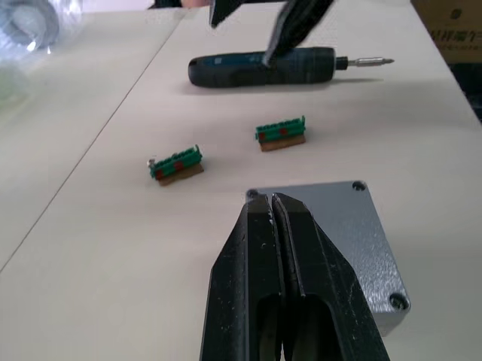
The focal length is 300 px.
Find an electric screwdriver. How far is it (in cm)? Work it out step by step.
Position in the image: (305, 65)
Opposite edges: (188, 72), (393, 61)
Size in pixels = sqrt((393 - 188)**2 + (72 - 61)**2) = 205 px
True size ~ 24.2 cm
Depth = focal length * true size / size in pixels = 300 * 24.2 / 205 = 35.4 cm
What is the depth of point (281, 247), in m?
0.07
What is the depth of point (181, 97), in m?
0.37
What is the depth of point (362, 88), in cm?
33.4
